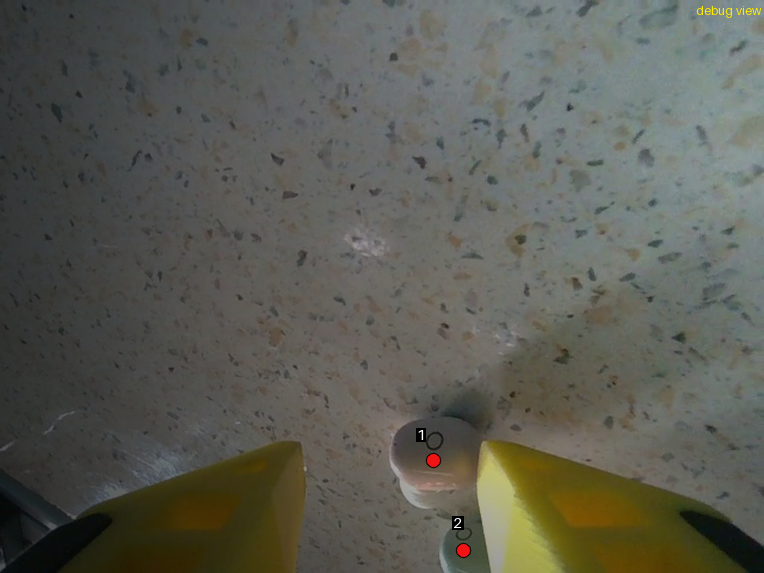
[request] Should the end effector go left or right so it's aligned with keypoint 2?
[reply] right
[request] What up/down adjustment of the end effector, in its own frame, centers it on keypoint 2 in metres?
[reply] down: 0.034
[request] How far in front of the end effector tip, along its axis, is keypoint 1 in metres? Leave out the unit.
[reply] 0.005
